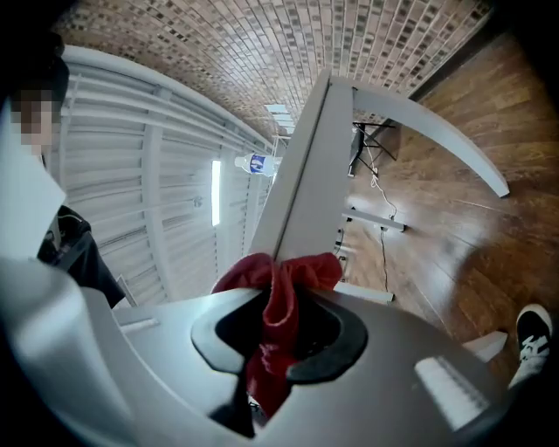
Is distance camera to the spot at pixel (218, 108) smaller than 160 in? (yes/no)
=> yes
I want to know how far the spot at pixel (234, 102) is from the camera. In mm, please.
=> about 1456 mm
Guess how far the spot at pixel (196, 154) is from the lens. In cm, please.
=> about 208.6 cm
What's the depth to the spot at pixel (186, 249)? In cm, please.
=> about 242.3 cm
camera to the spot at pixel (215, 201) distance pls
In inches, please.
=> about 85.6 in
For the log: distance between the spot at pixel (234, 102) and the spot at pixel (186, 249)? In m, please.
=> about 2.867 m
